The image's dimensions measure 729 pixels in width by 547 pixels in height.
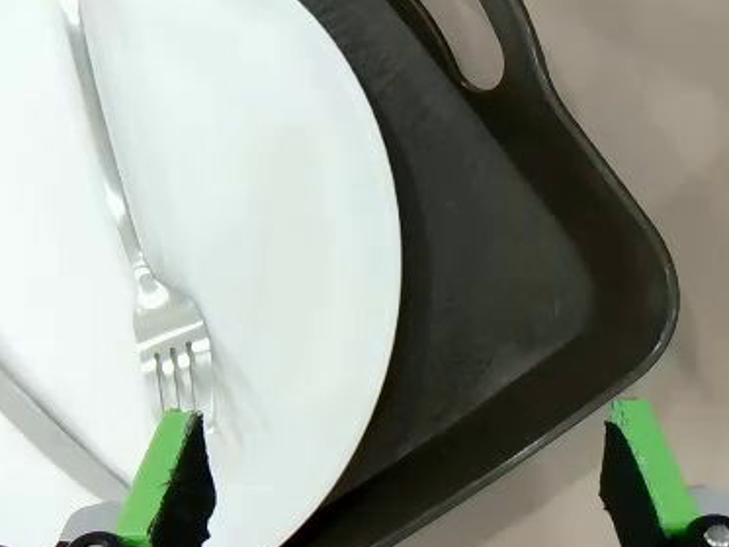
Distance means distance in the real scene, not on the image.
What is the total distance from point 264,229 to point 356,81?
5.6 cm

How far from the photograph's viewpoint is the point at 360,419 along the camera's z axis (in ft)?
0.712

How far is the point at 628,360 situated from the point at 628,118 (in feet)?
0.279

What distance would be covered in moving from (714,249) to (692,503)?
14.7cm

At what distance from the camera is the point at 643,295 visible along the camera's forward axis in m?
0.207

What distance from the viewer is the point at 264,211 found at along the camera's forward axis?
229 mm

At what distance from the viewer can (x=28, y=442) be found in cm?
24.8

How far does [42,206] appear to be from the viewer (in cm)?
24.9

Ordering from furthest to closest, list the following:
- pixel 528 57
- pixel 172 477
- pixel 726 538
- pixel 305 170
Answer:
pixel 305 170
pixel 528 57
pixel 172 477
pixel 726 538

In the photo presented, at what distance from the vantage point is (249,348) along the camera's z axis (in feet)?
0.757

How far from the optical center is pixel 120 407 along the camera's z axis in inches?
9.55

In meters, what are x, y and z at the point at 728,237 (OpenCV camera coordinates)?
(0.125, -0.011, 0.223)

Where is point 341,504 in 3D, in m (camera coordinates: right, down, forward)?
(-0.009, 0.080, 0.237)

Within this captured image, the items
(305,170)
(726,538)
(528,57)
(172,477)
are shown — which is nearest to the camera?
(726,538)

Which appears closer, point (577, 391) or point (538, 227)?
point (577, 391)

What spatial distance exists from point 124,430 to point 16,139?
0.118 meters

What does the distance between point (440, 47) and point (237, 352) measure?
12.6cm

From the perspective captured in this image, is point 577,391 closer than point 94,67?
Yes

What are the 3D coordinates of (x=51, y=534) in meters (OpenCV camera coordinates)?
(-0.119, 0.100, 0.241)

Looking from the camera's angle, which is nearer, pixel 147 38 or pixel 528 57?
pixel 528 57

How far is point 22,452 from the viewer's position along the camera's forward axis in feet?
0.813

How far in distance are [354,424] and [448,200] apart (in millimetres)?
81

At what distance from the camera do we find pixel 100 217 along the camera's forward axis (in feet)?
0.804
